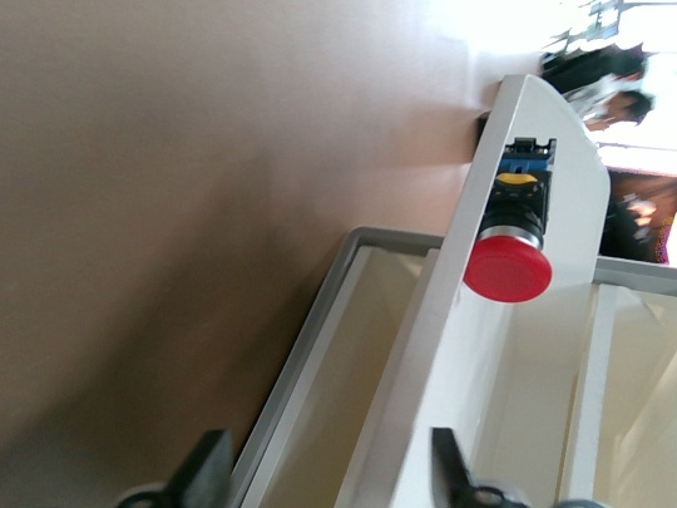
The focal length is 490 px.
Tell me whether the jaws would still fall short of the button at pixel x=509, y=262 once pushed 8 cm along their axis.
No.
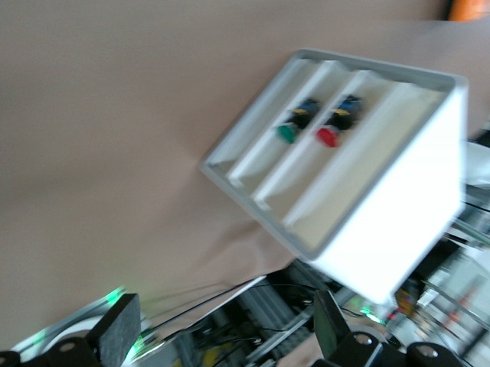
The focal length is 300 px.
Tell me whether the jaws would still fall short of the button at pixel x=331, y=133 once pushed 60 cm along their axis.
No.
